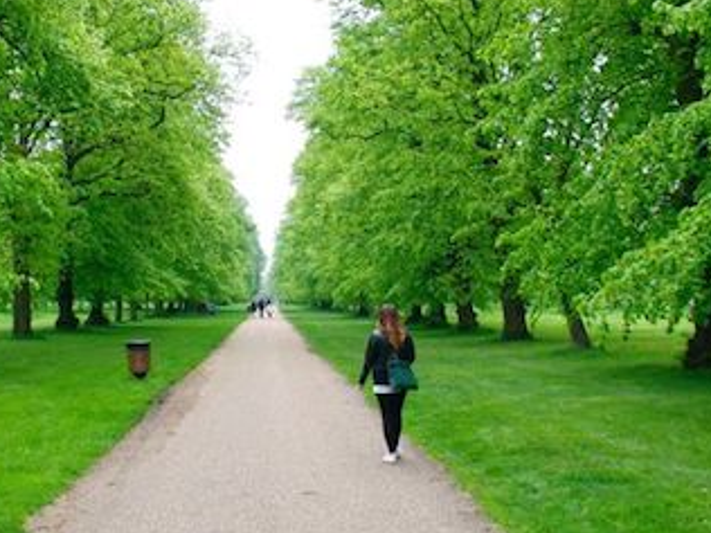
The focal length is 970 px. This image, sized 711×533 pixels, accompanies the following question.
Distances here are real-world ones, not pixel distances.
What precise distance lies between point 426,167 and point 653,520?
2153 cm

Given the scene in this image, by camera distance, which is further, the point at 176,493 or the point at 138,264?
the point at 138,264

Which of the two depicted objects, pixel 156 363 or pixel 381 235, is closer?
pixel 156 363

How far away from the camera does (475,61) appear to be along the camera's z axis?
29563mm

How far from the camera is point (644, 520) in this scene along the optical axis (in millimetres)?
8934

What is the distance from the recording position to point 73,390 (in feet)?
60.9

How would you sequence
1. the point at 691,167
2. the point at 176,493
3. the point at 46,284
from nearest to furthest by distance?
the point at 176,493
the point at 691,167
the point at 46,284

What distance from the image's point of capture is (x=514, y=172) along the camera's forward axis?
2329 cm

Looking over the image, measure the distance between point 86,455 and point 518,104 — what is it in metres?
12.0

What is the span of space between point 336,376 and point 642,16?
10.4 meters

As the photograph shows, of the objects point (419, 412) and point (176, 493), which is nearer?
point (176, 493)

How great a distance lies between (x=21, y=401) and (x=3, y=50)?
319 inches

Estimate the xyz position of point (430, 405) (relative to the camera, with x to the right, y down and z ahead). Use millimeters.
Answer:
(1273, 2391, 17211)

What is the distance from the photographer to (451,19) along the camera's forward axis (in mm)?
29032

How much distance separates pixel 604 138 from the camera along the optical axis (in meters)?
20.4

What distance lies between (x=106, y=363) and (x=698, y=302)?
15569mm

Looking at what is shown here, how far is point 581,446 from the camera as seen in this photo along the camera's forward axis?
41.9ft

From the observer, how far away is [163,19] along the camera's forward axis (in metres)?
33.3

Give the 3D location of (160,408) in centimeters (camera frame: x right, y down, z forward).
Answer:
(-346, 252, 1725)

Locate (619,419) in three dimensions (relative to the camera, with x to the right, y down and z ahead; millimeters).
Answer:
(3914, 2264, 15209)

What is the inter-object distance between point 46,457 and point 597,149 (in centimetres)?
1260

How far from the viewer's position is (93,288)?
42.9 metres

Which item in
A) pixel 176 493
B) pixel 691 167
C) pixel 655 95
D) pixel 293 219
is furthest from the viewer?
pixel 293 219
